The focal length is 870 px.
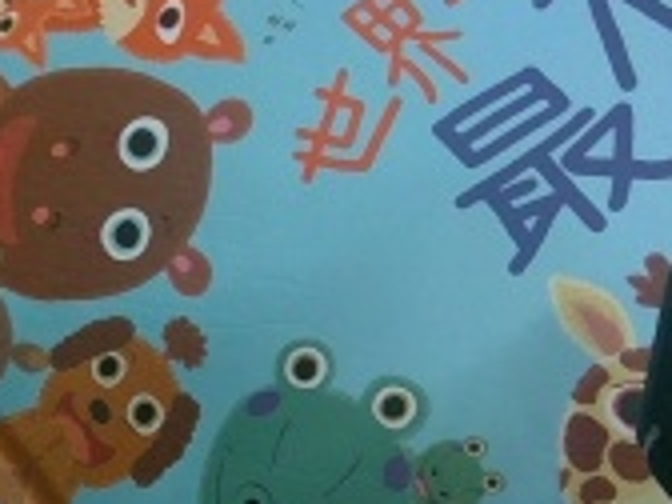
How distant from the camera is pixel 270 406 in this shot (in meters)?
0.136

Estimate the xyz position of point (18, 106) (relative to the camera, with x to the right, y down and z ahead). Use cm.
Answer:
(-6.1, -2.8, 16.1)

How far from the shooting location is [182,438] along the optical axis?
0.138m

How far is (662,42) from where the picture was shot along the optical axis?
14.3cm

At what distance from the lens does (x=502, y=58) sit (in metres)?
0.146

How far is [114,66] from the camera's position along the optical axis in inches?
6.30

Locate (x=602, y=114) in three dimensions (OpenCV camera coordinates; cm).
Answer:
(4.0, -2.1, 14.0)

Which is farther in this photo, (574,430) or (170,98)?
(170,98)

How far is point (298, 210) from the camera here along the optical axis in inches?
5.69

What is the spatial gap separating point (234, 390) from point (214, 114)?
0.161 feet

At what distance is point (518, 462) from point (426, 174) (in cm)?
4.6

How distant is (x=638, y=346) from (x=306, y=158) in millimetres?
59

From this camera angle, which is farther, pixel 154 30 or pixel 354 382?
pixel 154 30

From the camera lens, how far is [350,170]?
0.476 feet

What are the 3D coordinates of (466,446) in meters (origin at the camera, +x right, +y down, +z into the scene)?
(0.018, 0.028, 0.129)

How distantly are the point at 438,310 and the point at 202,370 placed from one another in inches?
1.53

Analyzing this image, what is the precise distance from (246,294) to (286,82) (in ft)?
0.125

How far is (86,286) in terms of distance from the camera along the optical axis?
0.149 metres

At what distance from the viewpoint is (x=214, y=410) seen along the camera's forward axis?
138mm

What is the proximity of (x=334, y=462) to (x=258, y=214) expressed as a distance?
4.3 cm

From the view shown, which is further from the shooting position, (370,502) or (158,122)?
(158,122)
